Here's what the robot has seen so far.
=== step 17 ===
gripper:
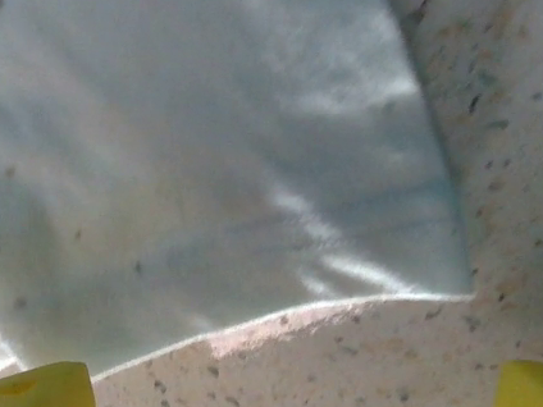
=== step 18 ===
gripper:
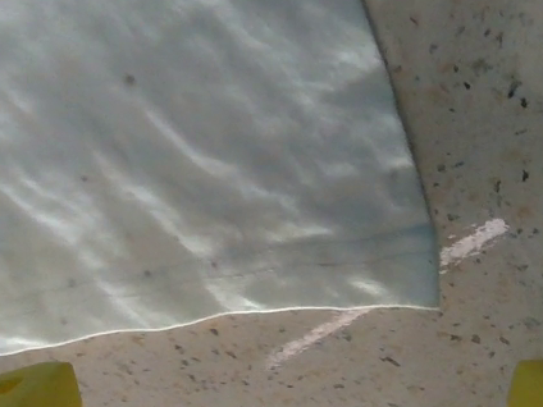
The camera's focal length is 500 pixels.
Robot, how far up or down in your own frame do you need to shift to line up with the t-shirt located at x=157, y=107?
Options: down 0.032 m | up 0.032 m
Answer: up 0.032 m
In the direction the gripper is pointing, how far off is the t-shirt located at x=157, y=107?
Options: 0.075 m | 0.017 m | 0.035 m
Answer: 0.075 m
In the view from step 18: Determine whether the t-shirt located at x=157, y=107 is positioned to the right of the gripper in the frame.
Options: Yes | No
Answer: No
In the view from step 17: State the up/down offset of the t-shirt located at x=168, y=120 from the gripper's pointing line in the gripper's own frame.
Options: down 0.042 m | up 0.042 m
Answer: up 0.042 m
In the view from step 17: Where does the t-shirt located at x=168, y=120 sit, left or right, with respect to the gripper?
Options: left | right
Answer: left
